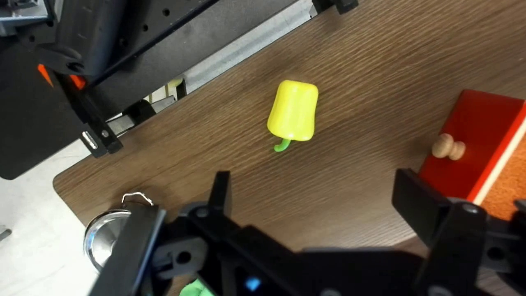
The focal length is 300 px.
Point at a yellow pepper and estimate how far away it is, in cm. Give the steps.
Position in the image: (293, 111)
Edge pixels: (269, 114), (314, 119)
Span in pixels = √((314 − 269)² + (119 − 114)²) = 45 px
Actual span ≈ 4.7 cm
Distance = focal length × actual span / span in pixels = 300 × 4.7 / 45 = 31.3 cm
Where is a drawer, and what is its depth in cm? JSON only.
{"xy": [484, 123], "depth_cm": 26.3}
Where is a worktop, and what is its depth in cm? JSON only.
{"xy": [324, 197], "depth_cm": 36.1}
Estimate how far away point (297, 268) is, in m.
0.08
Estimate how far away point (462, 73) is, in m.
0.31
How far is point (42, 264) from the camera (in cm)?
142.2
